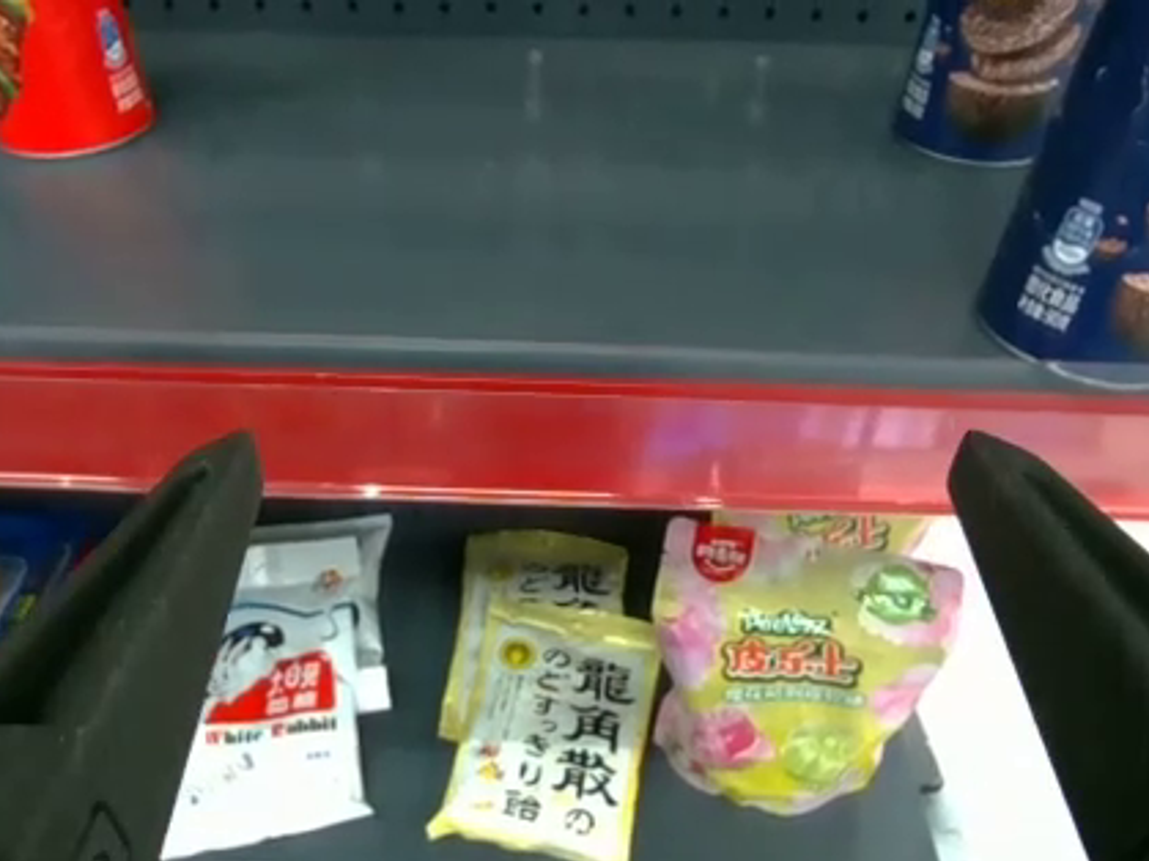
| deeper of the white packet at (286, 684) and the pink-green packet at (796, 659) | the white packet |
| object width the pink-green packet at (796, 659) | 16.3 centimetres |
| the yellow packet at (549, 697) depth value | 64.2 centimetres |
